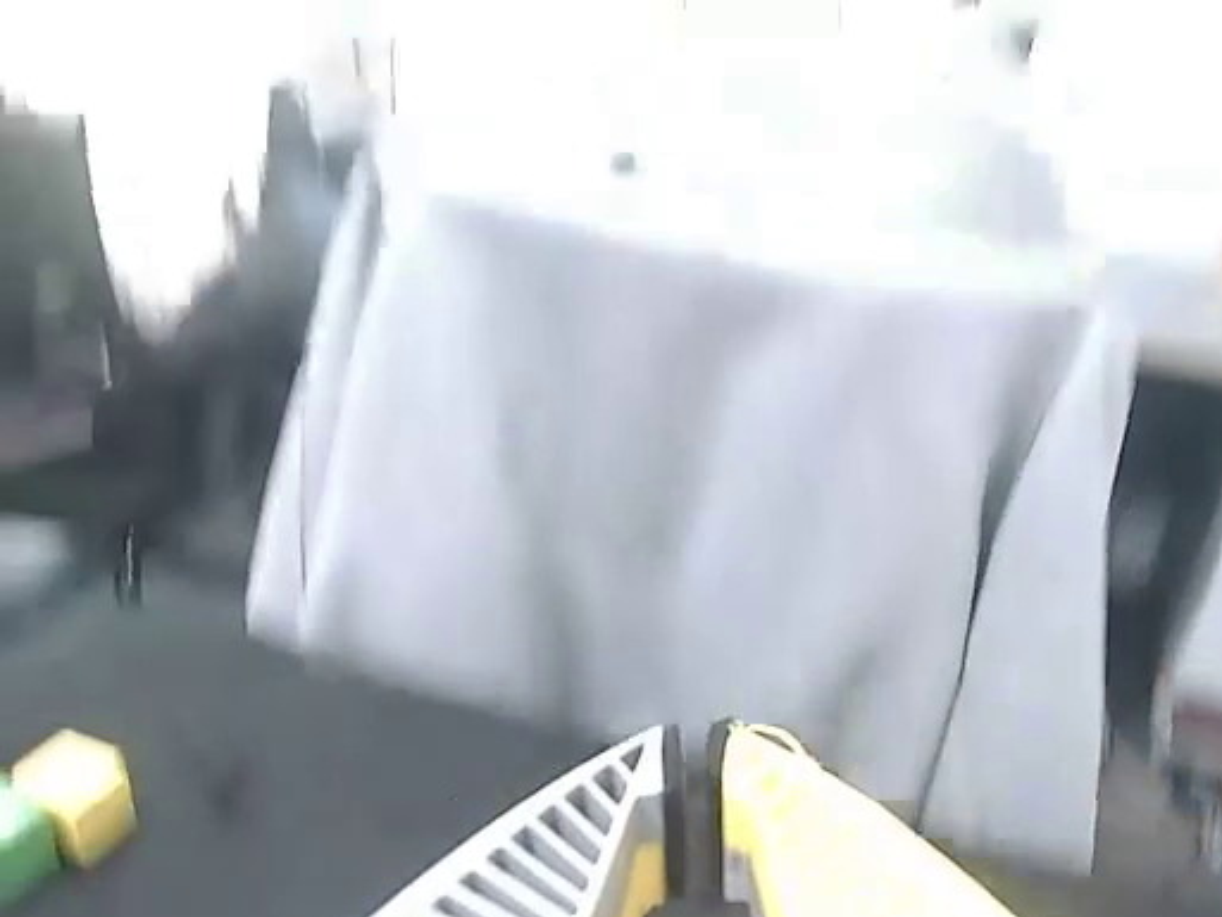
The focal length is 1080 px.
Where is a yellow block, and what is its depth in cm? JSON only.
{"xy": [72, 775], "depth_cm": 45.6}
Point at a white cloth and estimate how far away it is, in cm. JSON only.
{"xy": [632, 463], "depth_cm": 64.1}
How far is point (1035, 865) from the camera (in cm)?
52.5
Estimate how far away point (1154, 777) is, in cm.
182.7
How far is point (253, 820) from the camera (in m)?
0.49
